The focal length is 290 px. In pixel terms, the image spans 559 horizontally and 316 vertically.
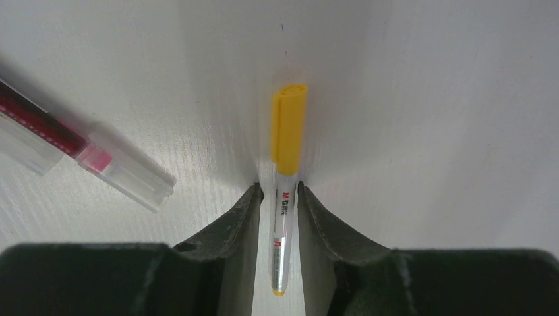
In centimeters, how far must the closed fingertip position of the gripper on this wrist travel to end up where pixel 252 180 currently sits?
1.5

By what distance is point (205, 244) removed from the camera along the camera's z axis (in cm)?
7.4

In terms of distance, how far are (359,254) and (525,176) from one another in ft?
0.599

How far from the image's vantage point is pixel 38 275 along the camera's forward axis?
1.25 inches

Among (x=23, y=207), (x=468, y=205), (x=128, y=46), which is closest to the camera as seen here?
(x=128, y=46)

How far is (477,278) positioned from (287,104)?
100mm

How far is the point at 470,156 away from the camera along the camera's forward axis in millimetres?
166

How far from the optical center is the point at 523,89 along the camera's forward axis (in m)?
0.148

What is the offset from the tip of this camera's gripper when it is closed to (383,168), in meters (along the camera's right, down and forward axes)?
(0.059, -0.011, 0.010)

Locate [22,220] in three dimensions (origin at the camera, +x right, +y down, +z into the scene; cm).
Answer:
(-12.9, 3.1, 14.0)

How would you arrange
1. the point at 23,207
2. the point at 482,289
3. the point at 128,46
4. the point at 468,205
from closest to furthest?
the point at 482,289
the point at 128,46
the point at 23,207
the point at 468,205

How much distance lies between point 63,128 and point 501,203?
25.6 centimetres

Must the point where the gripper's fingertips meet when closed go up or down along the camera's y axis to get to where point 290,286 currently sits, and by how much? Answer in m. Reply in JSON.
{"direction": "down", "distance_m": 0.075}

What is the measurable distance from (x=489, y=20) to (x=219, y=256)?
0.150m

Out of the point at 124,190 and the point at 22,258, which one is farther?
the point at 124,190

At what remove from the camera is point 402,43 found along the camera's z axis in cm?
12.5

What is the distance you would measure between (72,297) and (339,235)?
0.066m

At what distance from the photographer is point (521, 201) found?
195mm

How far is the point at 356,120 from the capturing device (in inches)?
5.56

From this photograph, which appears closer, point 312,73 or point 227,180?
point 312,73

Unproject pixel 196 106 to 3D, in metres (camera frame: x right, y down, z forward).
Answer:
(-0.037, -0.023, 0.125)

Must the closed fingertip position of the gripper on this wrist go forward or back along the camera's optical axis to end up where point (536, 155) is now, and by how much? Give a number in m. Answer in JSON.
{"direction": "forward", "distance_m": 0.024}

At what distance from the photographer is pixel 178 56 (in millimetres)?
113

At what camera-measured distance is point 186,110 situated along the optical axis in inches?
4.92

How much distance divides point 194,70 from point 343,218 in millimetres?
119

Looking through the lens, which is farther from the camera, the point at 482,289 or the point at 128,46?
the point at 128,46

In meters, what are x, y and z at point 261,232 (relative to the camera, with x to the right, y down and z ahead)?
(-0.012, 0.044, 0.169)
